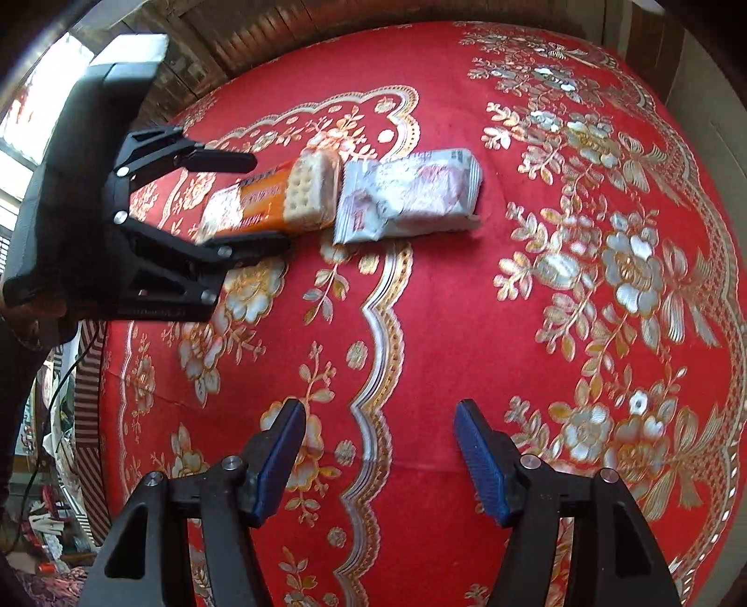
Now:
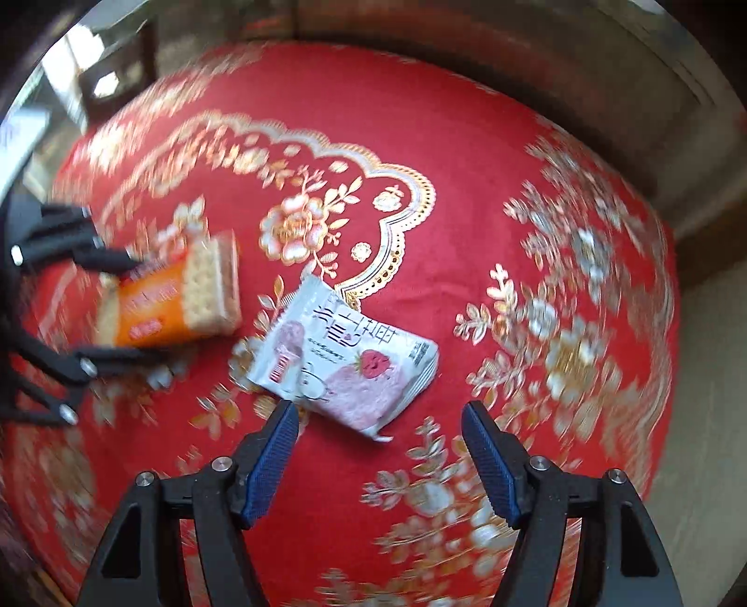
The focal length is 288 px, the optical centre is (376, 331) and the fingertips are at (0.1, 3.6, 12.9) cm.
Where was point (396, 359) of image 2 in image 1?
[443, 163]
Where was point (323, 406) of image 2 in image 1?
[409, 215]
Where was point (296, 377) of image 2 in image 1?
[376, 214]
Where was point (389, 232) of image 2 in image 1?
[398, 119]
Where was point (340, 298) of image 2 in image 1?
[387, 161]
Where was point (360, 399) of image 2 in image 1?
[434, 194]
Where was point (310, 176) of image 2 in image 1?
[318, 122]
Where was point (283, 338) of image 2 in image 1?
[351, 203]
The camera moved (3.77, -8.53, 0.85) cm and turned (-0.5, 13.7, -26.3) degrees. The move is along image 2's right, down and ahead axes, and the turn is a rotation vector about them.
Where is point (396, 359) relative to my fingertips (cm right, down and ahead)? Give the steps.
In image 1: (443, 163)
Lens distortion: too large to triangulate
Estimated depth ≈ 13.6 cm
Right of the camera = (x − centre x) × depth ÷ focal length = (396 − 376) × 13.6 ÷ 288 = 0.9 cm
Down from the camera = (y − centre y) × depth ÷ focal length = (359 − 331) × 13.6 ÷ 288 = 1.3 cm
From the fingertips = (right, down, depth) − fingertips = (0.9, 1.3, 13.6) − (0.1, 3.6, 12.9) = (0.8, -2.3, 0.7) cm
Between the fingers? no
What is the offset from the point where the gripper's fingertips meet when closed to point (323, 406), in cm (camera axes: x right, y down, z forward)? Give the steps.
In image 1: (409, 215)
Lens distortion: small
With the camera's turn undone = (409, 215) rotated by (0.5, -13.7, 26.3) degrees = (390, 225)
Disparity in y = 225 − 406 = -181 px
Pixels from centre = 225 − 331 = -106 px
Depth = (focal length × move down − pixels from centre × move ahead) ÷ disparity = (288 × (-8.53) − (-106) × 0.85) ÷ (-181) = (-2456.64 − (-90.1)) ÷ (-181) = -2366.54 ÷ (-181) = 13.1 cm
Right of the camera = (x − centre x) × depth ÷ focal length = (323 − 376) × 13.1 ÷ 288 = -2.4 cm
Down from the camera = (y − centre y) × depth ÷ focal length = (406 − 331) × 13.1 ÷ 288 = 3.4 cm
From the fingertips = (right, down, depth) − fingertips = (-2.4, 3.4, 13.1) − (0.1, 3.6, 12.9) = (-2.5, -0.2, 0.2) cm
Between the fingers? maybe
